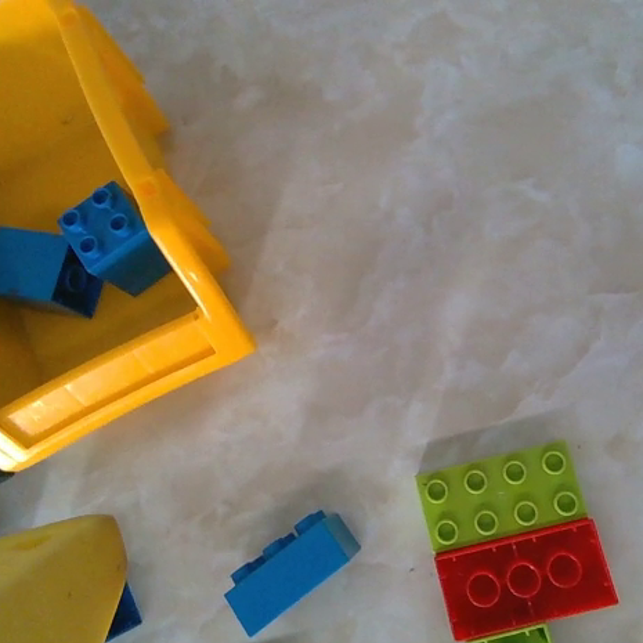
Suppose a sheet of paper hides the photo's right half. Would most of the lime-green studded plastic brick seen at (519, 491) be hidden?
yes

Someone behind the camera has a finger on the lime-green studded plastic brick seen at (519, 491). Should I tell them to slide it left or right to reach the blue brick seen at (295, 563)?
left

